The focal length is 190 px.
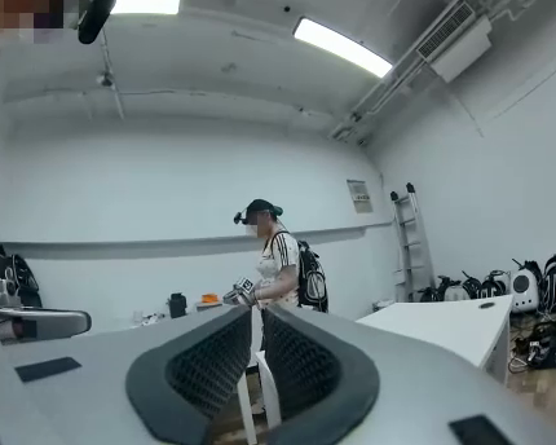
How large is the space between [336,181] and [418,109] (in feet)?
5.972

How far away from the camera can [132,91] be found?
158.1cm

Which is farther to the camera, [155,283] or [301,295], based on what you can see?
[155,283]

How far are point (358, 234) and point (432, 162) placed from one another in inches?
62.55

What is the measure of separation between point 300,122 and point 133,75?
2442mm

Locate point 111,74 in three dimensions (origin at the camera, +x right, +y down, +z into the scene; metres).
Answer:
(-1.698, -1.534, 1.259)

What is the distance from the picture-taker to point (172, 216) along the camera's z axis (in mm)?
1857

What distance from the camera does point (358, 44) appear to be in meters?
1.417

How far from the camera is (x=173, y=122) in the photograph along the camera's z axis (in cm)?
215.4

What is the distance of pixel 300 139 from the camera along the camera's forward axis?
2.913m

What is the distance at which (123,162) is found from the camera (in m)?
1.758

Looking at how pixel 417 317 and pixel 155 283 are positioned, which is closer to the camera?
pixel 417 317

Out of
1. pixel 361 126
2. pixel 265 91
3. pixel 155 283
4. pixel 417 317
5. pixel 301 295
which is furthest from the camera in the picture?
pixel 361 126

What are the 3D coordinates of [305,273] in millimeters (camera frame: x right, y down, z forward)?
(176, 319, 1215)

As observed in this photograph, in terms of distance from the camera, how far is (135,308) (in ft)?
4.992

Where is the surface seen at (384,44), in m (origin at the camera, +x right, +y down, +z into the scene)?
(1.511, -2.308, 1.876)

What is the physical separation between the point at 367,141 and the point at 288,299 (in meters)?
3.520

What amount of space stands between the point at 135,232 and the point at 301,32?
2.471m

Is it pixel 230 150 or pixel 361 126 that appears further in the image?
pixel 361 126

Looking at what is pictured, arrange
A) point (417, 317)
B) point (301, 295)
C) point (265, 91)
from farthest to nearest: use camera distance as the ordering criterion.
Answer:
1. point (265, 91)
2. point (301, 295)
3. point (417, 317)

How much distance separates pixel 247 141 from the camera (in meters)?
2.501

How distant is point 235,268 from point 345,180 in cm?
215.5

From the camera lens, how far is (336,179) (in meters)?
2.945
